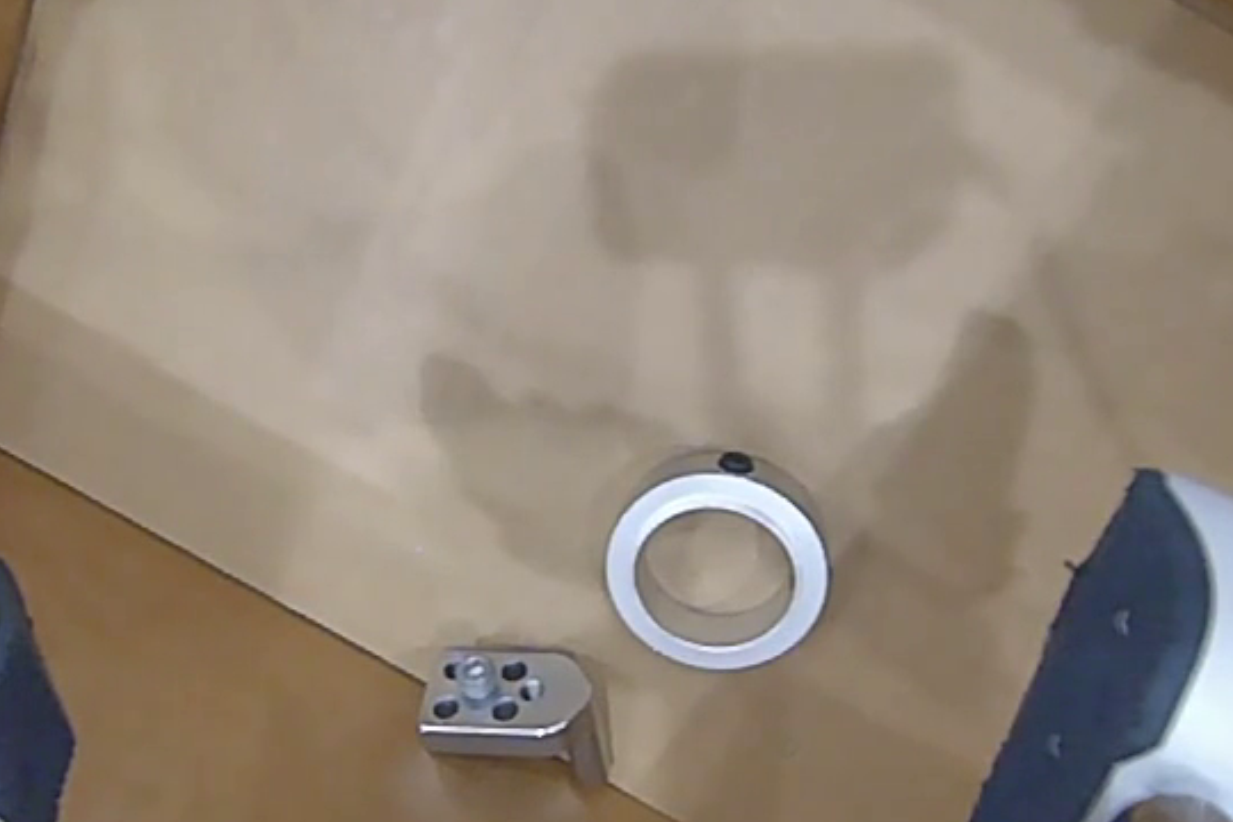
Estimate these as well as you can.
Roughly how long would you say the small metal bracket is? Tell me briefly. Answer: The estimate for the length of the small metal bracket is 44 millimetres.
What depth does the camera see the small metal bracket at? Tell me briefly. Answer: In this image, the depth of the small metal bracket is roughly 268 millimetres.
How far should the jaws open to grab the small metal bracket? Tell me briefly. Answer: In reality, the small metal bracket is 27 millimetres wide.
